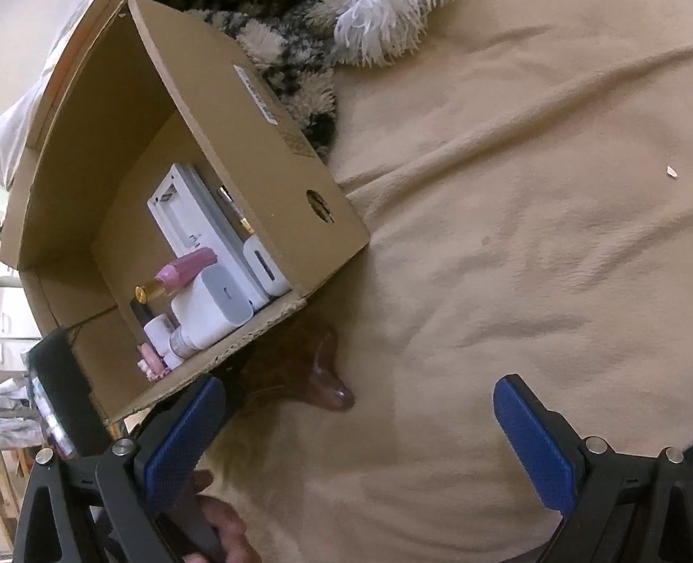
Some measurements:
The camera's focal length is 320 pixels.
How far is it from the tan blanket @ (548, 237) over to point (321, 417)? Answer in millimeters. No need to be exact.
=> 162 mm
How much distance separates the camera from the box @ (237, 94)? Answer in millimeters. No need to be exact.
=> 133 mm
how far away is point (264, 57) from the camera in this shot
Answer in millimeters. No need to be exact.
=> 169 mm
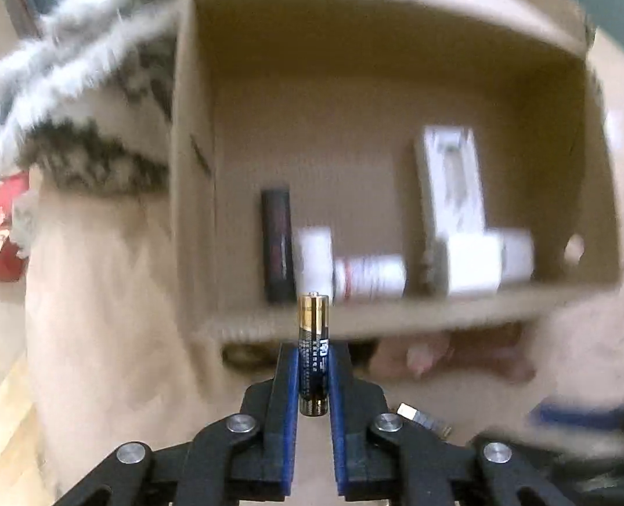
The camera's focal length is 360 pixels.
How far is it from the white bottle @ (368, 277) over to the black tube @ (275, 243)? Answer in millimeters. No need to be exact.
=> 69 mm
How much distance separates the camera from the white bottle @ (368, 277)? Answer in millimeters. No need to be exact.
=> 247 mm
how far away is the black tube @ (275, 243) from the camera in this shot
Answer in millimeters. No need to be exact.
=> 249 mm
